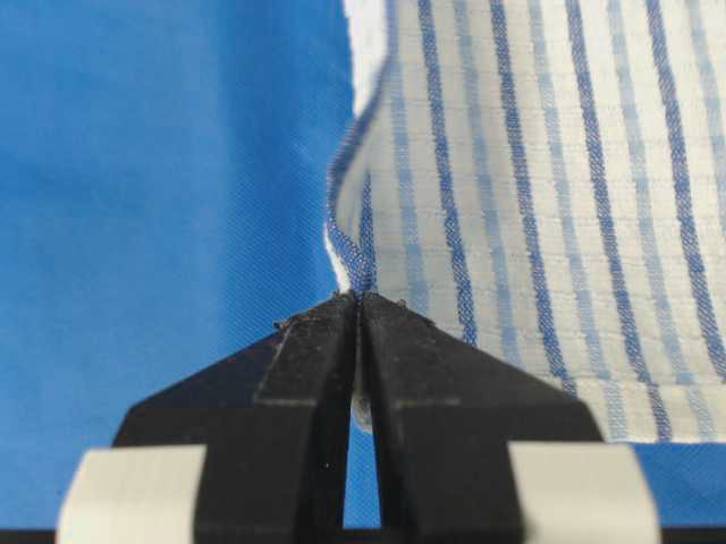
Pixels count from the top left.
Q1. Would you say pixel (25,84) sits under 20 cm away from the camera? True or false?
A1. false

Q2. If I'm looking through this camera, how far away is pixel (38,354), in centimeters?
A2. 24.4 cm

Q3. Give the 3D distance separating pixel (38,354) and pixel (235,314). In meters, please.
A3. 0.070 m

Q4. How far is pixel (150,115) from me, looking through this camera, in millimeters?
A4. 249 mm

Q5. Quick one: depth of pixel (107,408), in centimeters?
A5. 23.7 cm

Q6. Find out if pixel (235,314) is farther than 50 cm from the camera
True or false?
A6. false

